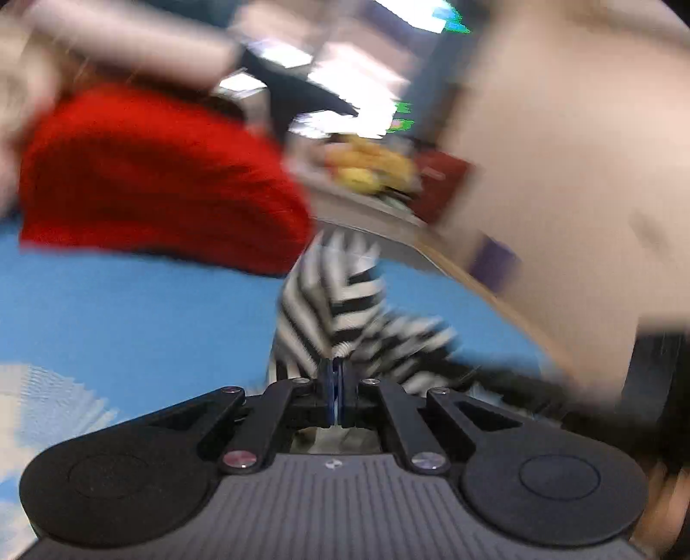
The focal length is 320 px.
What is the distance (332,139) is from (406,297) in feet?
3.856

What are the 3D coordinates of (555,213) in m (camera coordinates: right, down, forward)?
(1.033, -0.352, 1.233)

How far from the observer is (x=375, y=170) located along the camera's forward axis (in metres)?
1.334

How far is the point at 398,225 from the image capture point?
1429mm

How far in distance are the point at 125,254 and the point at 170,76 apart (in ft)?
1.060

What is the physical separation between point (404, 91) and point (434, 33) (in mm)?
588

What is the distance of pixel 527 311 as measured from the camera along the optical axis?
4.377ft

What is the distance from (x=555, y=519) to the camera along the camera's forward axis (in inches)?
1.37

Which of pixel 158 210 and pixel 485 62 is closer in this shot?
pixel 158 210

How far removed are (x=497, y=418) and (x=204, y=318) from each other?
0.432 m

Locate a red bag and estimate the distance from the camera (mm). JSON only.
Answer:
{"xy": [440, 185], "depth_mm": 1426}

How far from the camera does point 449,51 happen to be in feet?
5.141

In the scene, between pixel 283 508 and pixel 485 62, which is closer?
pixel 283 508

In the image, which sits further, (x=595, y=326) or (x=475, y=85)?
(x=475, y=85)

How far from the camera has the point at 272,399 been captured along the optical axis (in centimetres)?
8.7

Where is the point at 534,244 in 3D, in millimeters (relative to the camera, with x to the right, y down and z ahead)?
(944, -208, 1320)

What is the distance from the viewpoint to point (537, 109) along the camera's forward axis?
123.1 cm

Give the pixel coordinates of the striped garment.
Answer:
(332, 294)

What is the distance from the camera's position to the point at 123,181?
0.381 meters
